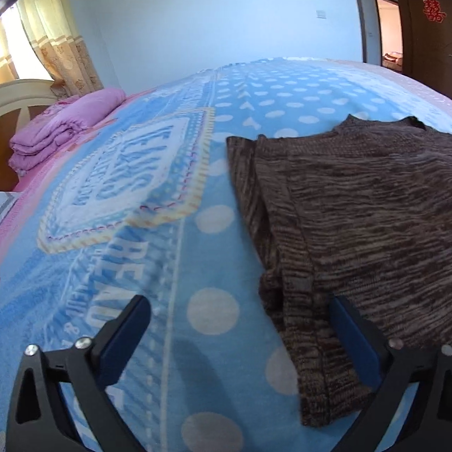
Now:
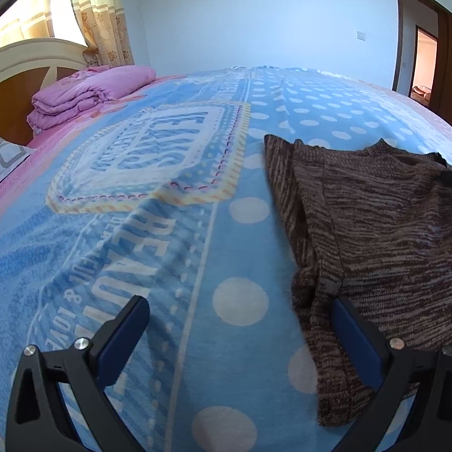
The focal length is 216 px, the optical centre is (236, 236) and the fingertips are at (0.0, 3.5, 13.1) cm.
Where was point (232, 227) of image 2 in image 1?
[200, 239]
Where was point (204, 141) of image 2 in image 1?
[171, 157]
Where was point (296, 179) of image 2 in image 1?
[258, 177]
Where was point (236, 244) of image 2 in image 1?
[204, 255]
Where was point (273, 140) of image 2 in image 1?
[234, 142]
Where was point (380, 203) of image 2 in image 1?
[352, 186]
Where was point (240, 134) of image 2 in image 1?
[204, 142]
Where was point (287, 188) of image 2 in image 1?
[250, 189]
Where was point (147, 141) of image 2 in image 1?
[120, 166]
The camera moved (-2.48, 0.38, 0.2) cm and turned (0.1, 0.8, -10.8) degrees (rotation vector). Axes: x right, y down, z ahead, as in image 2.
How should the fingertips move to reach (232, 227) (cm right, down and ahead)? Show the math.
Match in image 1: (200, 239)
Lens distortion: small
With the camera's turn undone = (200, 239) rotated by (-0.1, -0.8, 10.8) degrees = (197, 232)
Parallax in x = 197 - 232 = -35 px
Pixels from centre = 197 - 236 = -39 px
Depth = (focal length · move right - pixels from centre · move ahead) / parallax = (216 · (-2.48) - (-39) · 0.2) / (-35) = (-535.68 - (-7.8)) / (-35) = -527.88 / (-35) = 15.1 cm
Right of the camera = (x - centre x) · depth / focal length = (232 - 236) · 15.1 / 216 = -0.3 cm
Down from the camera = (y - centre y) · depth / focal length = (227 - 236) · 15.1 / 216 = -0.6 cm
From the fingertips = (right, down, depth) - fingertips = (-0.3, -0.6, 15.1) - (0.0, 3.5, 13.1) = (-0.3, -4.1, 2.0) cm
Would the fingertips close on that exact spot? no
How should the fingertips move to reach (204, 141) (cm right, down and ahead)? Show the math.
Match in image 1: (171, 157)
Lens distortion: too large to triangulate
Estimated depth ≈ 23.9 cm
Right of the camera ≈ -3.8 cm
Down from the camera ≈ -11.3 cm
From the fingertips = (right, down, depth) - fingertips = (-3.8, -11.3, 23.9) - (0.0, 3.5, 13.1) = (-3.8, -14.8, 10.8) cm
Would the fingertips close on that exact spot? no
